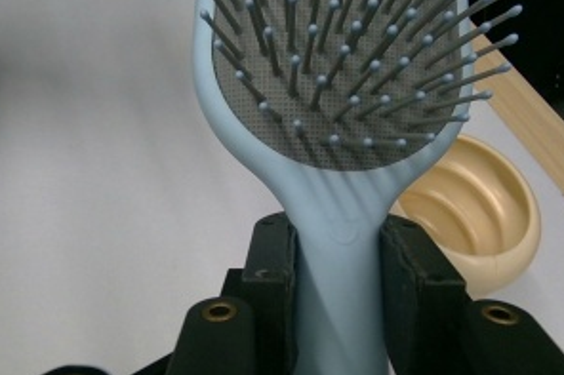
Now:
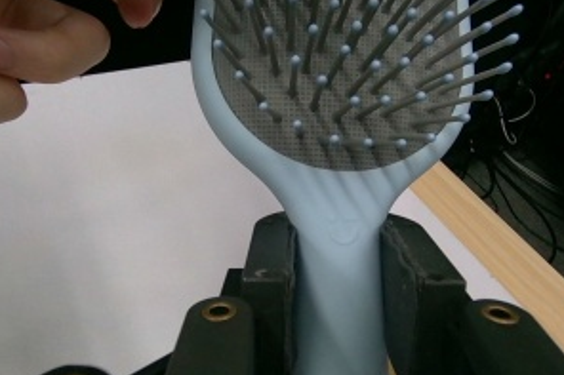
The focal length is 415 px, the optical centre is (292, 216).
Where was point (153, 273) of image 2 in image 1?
[218, 154]
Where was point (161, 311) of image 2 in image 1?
[224, 188]
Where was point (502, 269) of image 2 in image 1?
out of view
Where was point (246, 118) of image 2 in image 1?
moved
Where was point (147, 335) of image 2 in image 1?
[211, 208]
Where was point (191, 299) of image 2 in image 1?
[253, 181]
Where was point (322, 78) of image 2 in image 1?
moved
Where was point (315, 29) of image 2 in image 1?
moved
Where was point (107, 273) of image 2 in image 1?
[176, 150]
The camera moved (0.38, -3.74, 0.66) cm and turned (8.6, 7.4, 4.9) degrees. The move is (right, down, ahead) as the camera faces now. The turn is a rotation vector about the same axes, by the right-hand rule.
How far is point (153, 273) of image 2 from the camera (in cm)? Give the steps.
Same point in image 1: (218, 154)
Lens distortion: small
Without the rotation = (218, 154) rotated by (-8.6, -7.4, -4.9) degrees = (160, 225)
Shift in y = 225 - 273 = -48 px
Pixels from centre = 225 - 216 = 9 px
Depth = (focal length * move down - pixels from centre * move ahead) / shift = (415 * (-3.74) - 9 * 0.66) / (-48) = (-1552.1 - 5.94) / (-48) = -1558.04 / (-48) = 32.5 cm
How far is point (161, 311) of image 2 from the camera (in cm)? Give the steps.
Same point in image 1: (224, 188)
Lens distortion: small
Without the rotation = (224, 188) rotated by (-8.6, -7.4, -4.9) degrees = (168, 259)
Shift in y = 259 - 311 = -52 px
Pixels from centre = 259 - 216 = 43 px
Depth = (focal length * move down - pixels from centre * move ahead) / shift = (415 * (-3.74) - 43 * 0.66) / (-52) = (-1552.1 - 28.38) / (-52) = -1580.48 / (-52) = 30.4 cm
